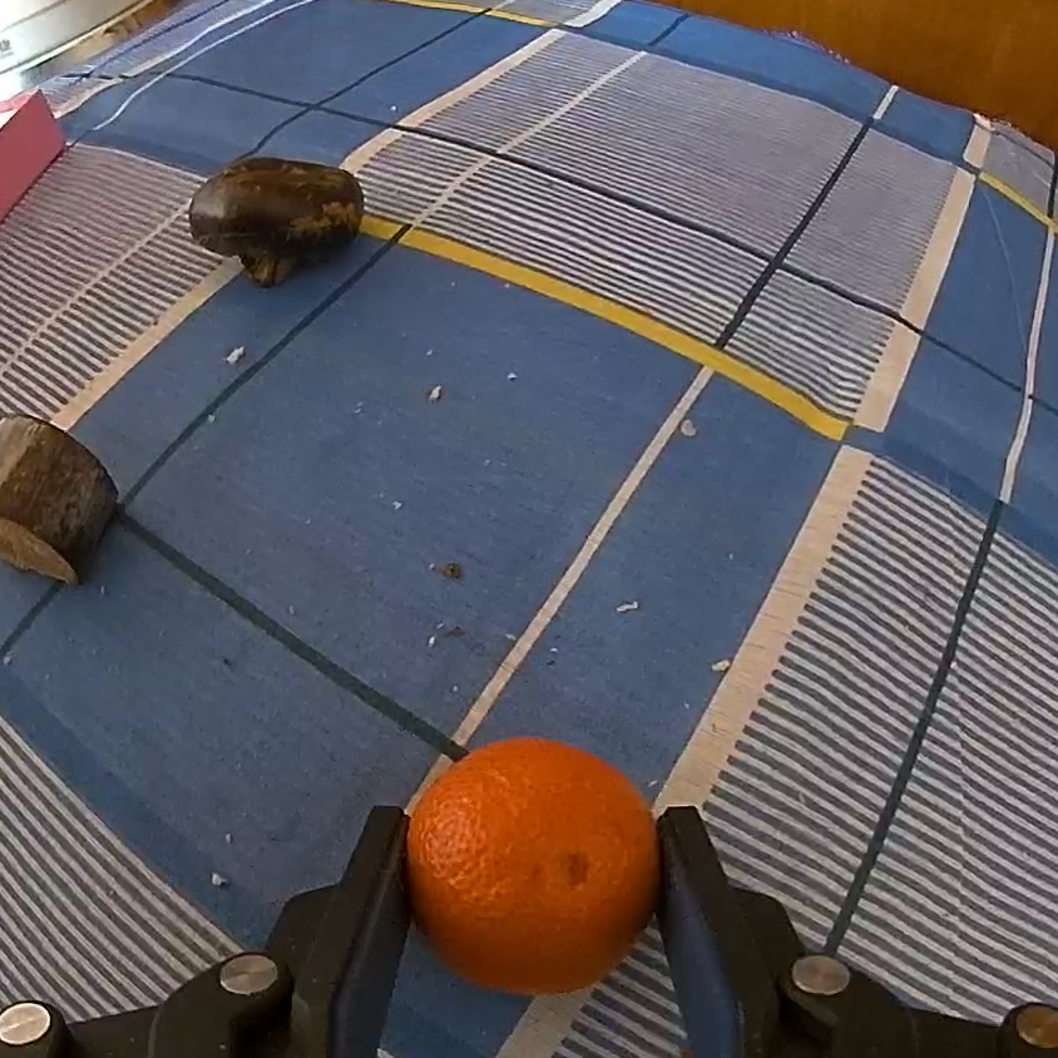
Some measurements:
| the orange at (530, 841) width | 1.4 inches |
